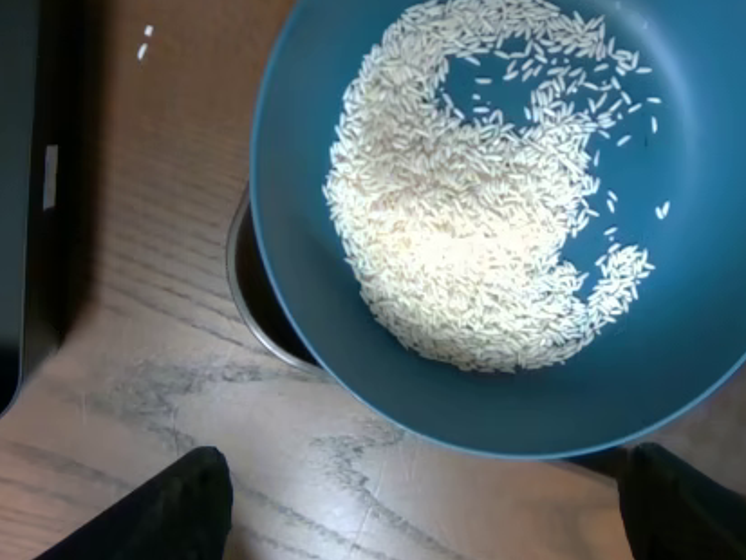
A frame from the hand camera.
Input: If the end effector should aim straight at the light blue bowl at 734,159, what in-plane move is needed in inches?
Output: 4.8 in to the right and 0.3 in up.
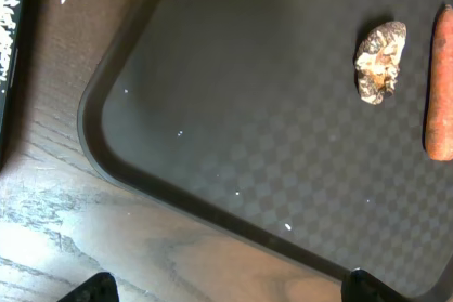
Input: If the end effector should aim straight at the small brownish food scrap at 378,54, what in-plane move is needed in inches?
Output: 4.6 in to the right and 1.1 in up.
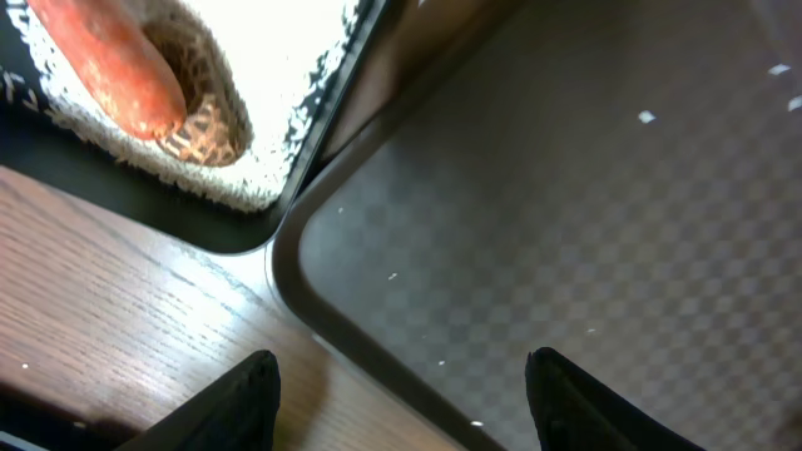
Input: If the end effector should aim straight at the black tray at 43,150, what in-plane move is needed in inches?
Output: 6.2 in to the left and 1.0 in up.
